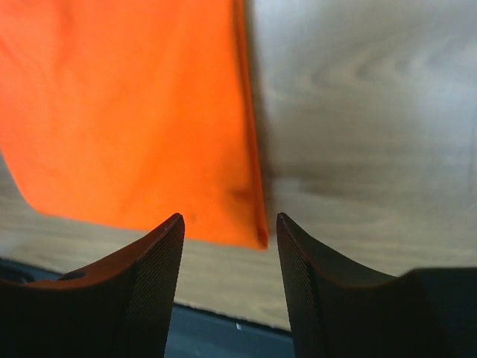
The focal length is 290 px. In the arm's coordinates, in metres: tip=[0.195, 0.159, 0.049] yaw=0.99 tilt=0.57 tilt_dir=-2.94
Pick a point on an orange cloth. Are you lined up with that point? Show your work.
Orange cloth: at (128, 130)
Spot straight below the gripper: (246, 197)
Offset right in the image ~ -0.079 m
Offset up in the image ~ 0.032 m
Image right, in the arm's axes = (cos(yaw), sin(yaw)) = (cos(0.99), sin(0.99)) = (0.549, 0.836)
Image up, in the arm's axes = (-sin(yaw), cos(yaw)) = (-0.836, 0.549)
Move = offset right * image right + offset up * image up = -0.079 * (0.549, 0.836) + 0.032 * (-0.836, 0.549) = (-0.070, -0.048) m
New position = tip + move = (0.195, 0.159) + (-0.070, -0.048) = (0.125, 0.111) m
Distance to move = sqrt((-0.070)**2 + (-0.048)**2) = 0.085 m
Lined up (within 0.02 m)? 0.085 >= 0.02, so no
